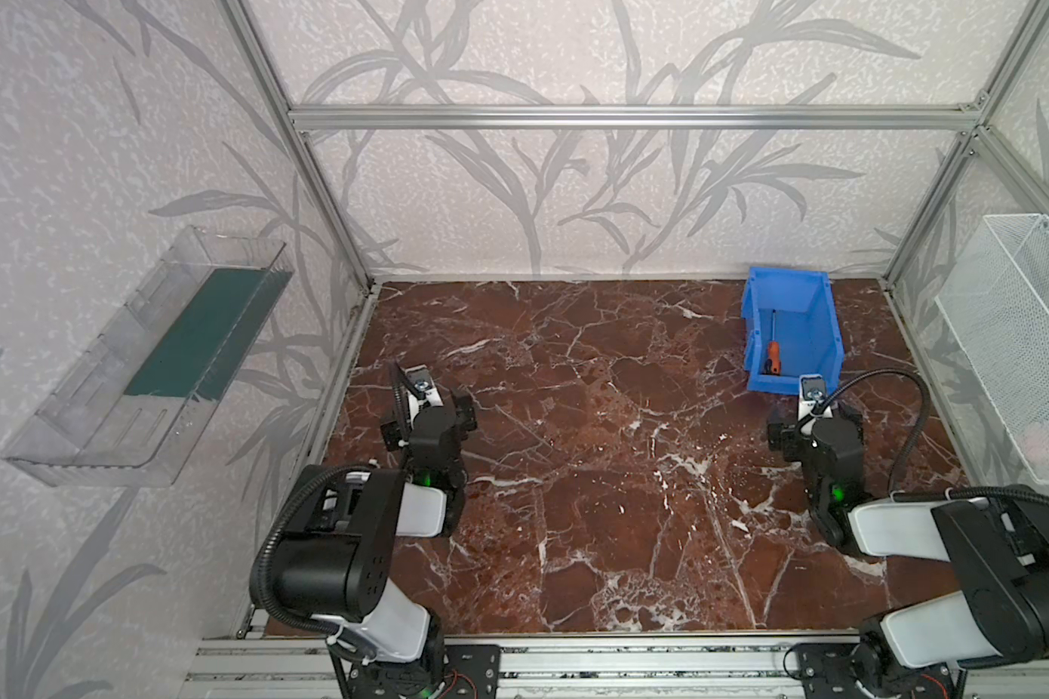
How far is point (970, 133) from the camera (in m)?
0.976
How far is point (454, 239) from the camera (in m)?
1.196
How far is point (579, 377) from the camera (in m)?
1.070
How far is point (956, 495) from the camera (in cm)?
54.6
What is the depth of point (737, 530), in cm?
88.8
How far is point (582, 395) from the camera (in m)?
1.048
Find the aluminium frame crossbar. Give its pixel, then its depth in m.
(959, 118), 0.960 m
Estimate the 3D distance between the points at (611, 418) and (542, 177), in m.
0.483
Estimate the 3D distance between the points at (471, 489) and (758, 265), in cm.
78.2
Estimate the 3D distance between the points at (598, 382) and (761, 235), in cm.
48.5
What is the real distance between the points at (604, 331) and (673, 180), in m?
0.332
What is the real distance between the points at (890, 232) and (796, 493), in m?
0.623
